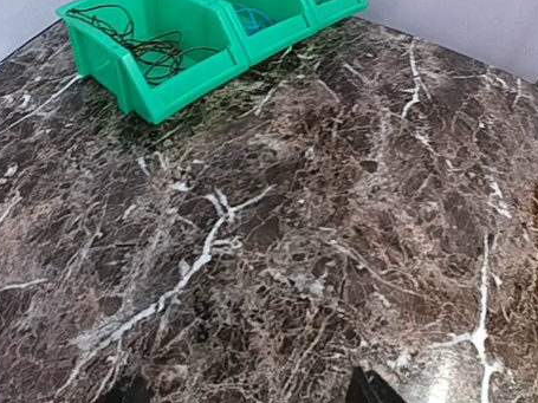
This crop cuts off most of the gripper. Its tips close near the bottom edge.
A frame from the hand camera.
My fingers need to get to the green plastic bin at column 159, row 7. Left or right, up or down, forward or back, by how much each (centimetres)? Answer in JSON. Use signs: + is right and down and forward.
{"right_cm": -9.8, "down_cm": -9.3, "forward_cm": 41.3}
